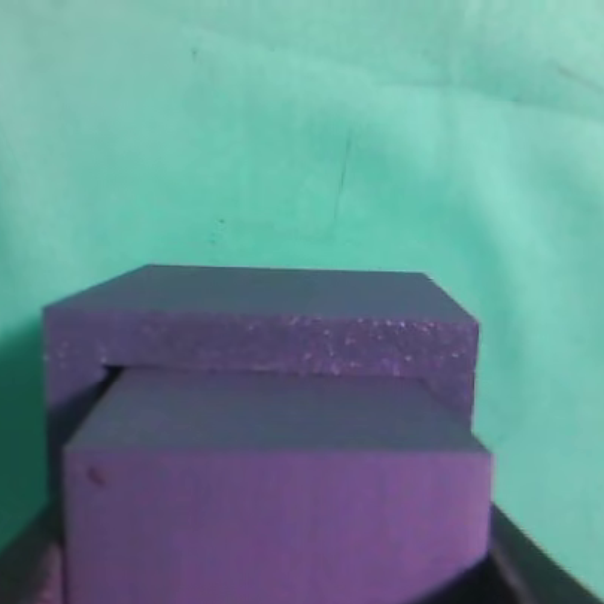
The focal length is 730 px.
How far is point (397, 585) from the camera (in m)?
0.089
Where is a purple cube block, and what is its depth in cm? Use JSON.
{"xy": [254, 515], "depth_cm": 8.6}
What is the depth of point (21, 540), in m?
0.096
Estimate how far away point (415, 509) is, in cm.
8.7
